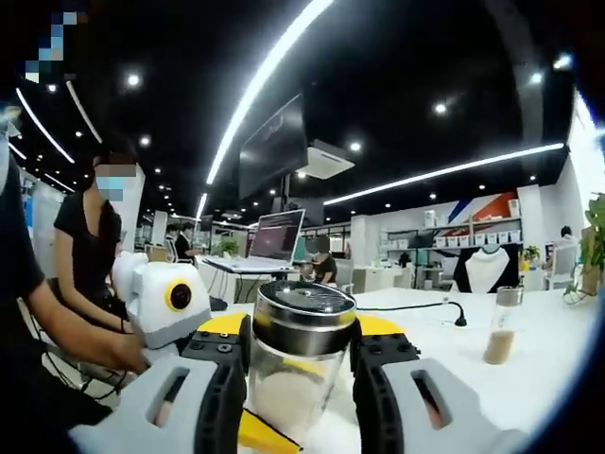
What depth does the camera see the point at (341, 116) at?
2.6m from the camera.
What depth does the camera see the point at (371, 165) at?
3.8m from the camera.
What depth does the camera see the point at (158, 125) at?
2.5m from the camera.
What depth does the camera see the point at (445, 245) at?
3.9m from the camera.
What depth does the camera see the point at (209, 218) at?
4.0m from the camera.
